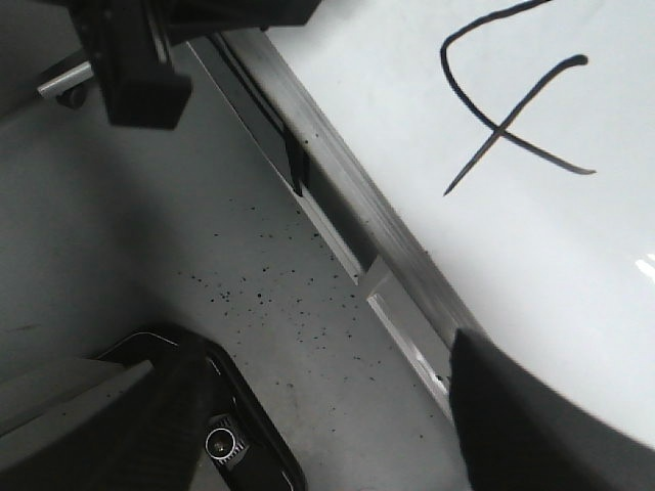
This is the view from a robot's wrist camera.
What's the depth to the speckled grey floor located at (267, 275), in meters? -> Approximately 1.002 m
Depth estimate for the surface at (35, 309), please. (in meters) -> Approximately 1.037 m
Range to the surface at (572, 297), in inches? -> Approximately 8.3 in
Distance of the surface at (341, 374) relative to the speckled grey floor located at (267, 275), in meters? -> Approximately 0.241 m
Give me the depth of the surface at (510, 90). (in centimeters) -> Approximately 21.0 cm
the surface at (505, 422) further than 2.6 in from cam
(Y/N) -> Y
